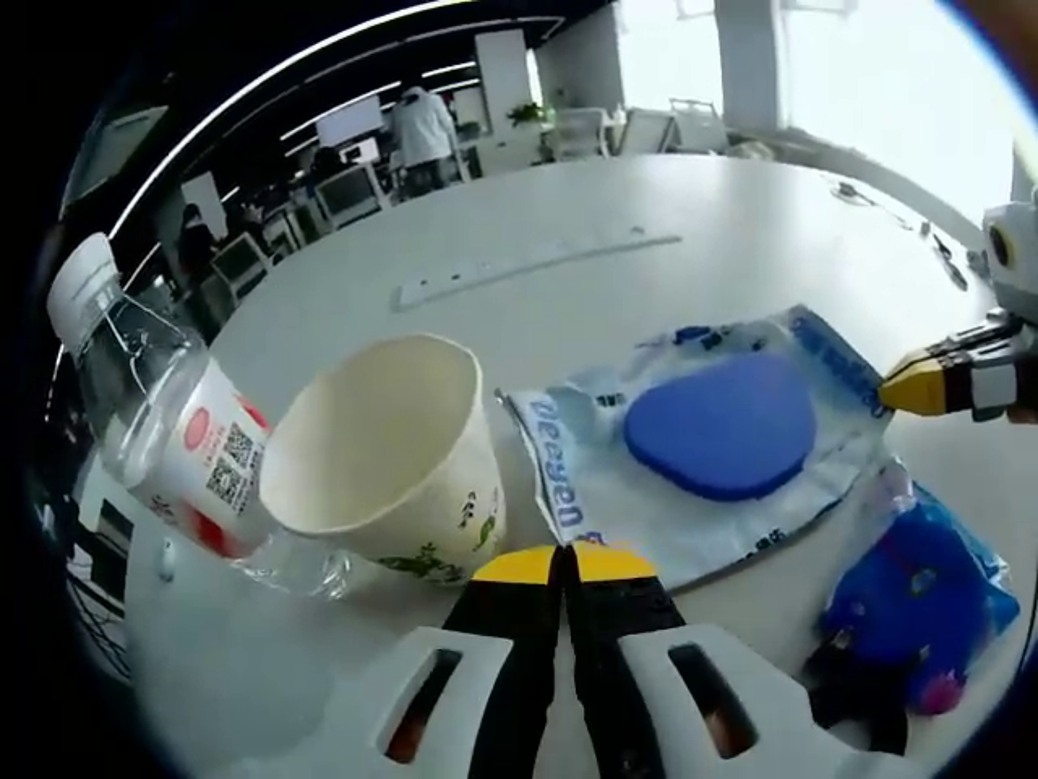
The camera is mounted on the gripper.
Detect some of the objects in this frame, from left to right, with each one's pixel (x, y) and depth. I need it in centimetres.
office chair: [281, 229], 218.0 cm
office chair: [351, 195], 176.9 cm
white paper cup: [386, 458], 11.5 cm
white power strip: [414, 292], 30.3 cm
green potted plant: [529, 112], 238.1 cm
office chair: [576, 133], 227.6 cm
blue white plastic packet: [591, 487], 14.2 cm
office chair: [646, 130], 110.2 cm
office chair: [699, 129], 143.2 cm
blue oval object: [742, 427], 14.4 cm

